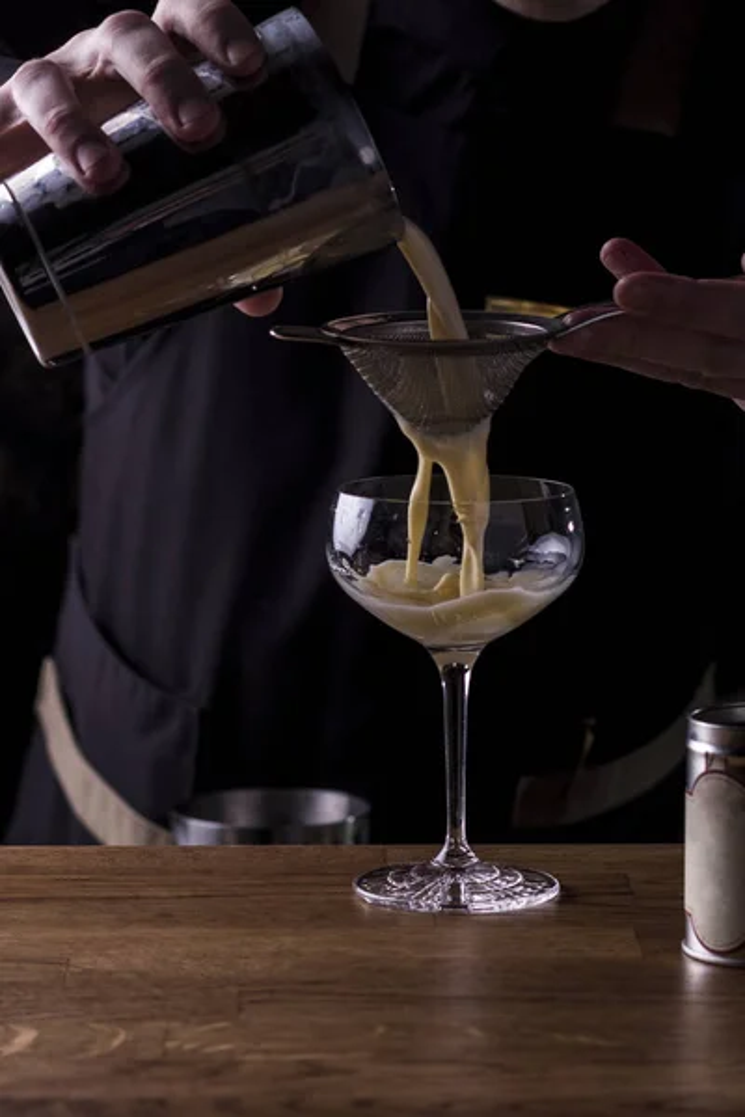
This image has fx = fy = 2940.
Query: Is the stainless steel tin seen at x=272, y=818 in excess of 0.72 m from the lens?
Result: yes
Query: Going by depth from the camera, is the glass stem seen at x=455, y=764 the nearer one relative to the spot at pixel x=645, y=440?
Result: yes
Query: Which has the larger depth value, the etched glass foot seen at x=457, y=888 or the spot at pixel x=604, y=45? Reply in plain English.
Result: Between the etched glass foot seen at x=457, y=888 and the spot at pixel x=604, y=45, the greater distance from the camera belongs to the spot at pixel x=604, y=45.
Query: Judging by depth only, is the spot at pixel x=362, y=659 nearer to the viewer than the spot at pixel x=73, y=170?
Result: no
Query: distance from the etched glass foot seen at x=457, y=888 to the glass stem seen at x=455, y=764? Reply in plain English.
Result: Going straight from the etched glass foot seen at x=457, y=888 to the glass stem seen at x=455, y=764 covers 0.05 m.
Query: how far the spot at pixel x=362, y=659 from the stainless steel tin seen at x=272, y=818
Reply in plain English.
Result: The distance from the spot at pixel x=362, y=659 to the stainless steel tin seen at x=272, y=818 is 0.17 m.
